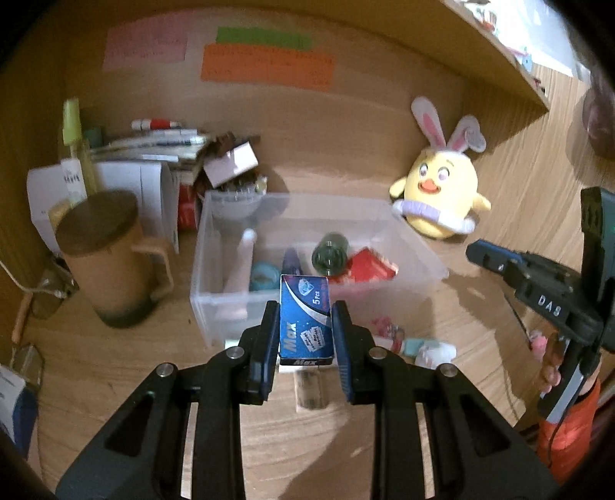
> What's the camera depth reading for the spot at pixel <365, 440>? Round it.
approximately 15 cm
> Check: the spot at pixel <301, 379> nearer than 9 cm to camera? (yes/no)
no
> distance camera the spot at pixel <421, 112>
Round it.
approximately 36 cm
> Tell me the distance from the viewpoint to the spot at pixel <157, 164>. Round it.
approximately 19 cm
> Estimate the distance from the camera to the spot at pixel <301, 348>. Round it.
approximately 11 cm
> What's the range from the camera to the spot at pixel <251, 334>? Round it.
approximately 9 cm
